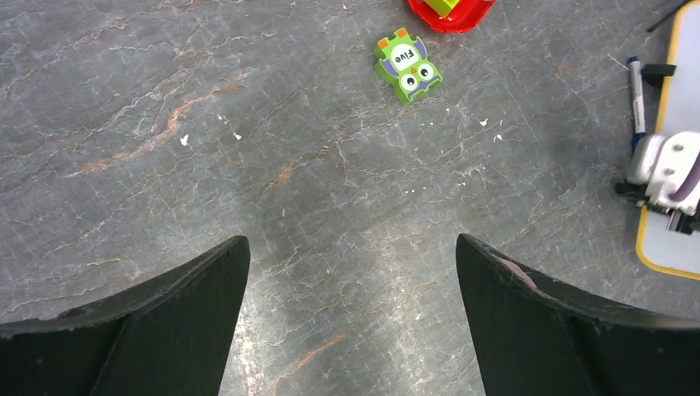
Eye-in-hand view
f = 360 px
How wide is the green owl block at column 404, row 68, so I know how far to open the claw? about 54 mm
How far back from the lens is the green owl block at column 404, row 68? about 366 mm
